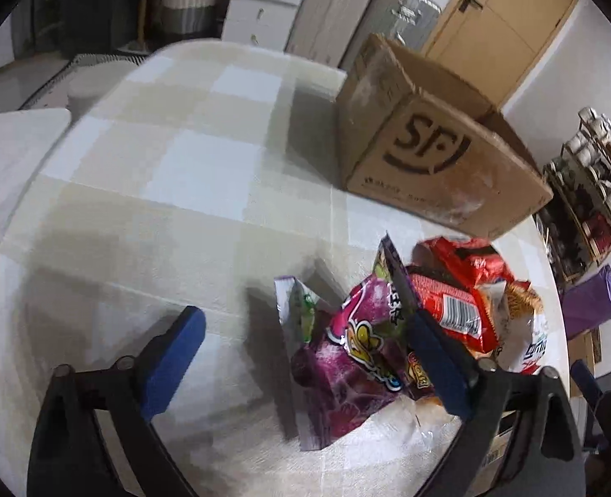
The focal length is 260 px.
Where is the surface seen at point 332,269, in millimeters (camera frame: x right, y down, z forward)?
(18, 15, 175)

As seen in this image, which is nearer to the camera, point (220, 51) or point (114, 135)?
point (114, 135)

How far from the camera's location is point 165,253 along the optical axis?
5.66 inches

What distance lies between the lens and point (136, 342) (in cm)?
11.5

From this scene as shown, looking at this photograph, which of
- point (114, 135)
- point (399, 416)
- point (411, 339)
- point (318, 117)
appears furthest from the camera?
point (318, 117)

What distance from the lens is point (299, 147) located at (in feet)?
0.741

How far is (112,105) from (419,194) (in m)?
0.327

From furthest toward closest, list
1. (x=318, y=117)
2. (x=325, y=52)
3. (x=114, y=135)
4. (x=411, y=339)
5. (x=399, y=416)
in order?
(x=325, y=52)
(x=318, y=117)
(x=114, y=135)
(x=399, y=416)
(x=411, y=339)

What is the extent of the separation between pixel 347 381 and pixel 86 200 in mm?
205

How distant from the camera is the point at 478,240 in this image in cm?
20.2

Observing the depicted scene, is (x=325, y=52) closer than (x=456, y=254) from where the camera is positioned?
No

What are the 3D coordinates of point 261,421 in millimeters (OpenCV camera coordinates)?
(-23, 93, 116)

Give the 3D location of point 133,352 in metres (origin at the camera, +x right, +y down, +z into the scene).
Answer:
(-0.095, 0.058, 0.112)

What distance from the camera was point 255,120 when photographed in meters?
0.227

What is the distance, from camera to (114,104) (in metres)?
0.188

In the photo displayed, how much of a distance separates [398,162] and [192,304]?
0.577 feet

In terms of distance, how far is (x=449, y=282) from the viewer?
0.152 m

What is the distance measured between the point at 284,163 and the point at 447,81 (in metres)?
0.247

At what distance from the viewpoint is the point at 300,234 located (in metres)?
0.181

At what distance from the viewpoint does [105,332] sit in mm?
109

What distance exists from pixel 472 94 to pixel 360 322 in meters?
0.339

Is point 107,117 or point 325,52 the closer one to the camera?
point 107,117

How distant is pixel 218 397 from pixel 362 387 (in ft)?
0.243
